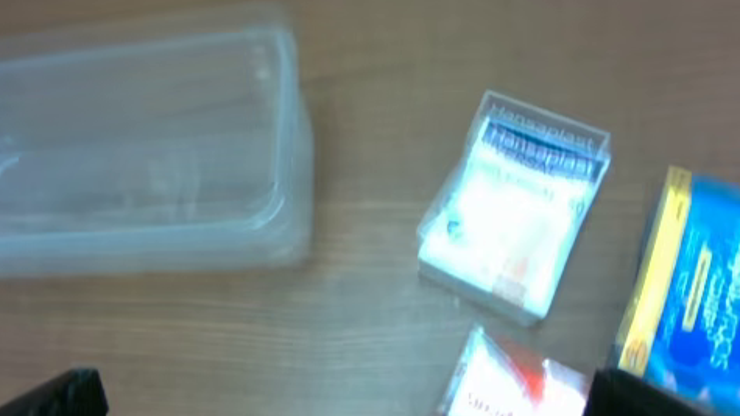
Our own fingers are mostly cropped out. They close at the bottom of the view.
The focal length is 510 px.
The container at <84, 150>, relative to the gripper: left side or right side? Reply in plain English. The side of the gripper that the container at <84, 150> is on is the left.
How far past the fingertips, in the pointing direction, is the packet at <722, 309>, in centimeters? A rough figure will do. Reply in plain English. The packet at <722, 309> lies ahead of the gripper tips, along the gripper axis, by 15 centimeters.
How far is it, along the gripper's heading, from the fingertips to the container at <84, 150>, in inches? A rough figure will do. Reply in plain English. Measured along the approach axis, the fingertips are short of the container at <84, 150> by 13 inches.
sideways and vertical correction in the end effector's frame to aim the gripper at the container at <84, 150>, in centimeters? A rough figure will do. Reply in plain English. The alignment correction needed for the container at <84, 150> in the gripper's frame is 22 centimeters left and 6 centimeters down.
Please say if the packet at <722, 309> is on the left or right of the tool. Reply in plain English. Relative to the gripper, the packet at <722, 309> is on the right.
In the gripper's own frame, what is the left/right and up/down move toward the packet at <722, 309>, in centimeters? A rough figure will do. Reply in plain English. To line the gripper up with the packet at <722, 309> in its own frame, it should move 20 centimeters right and 8 centimeters down.
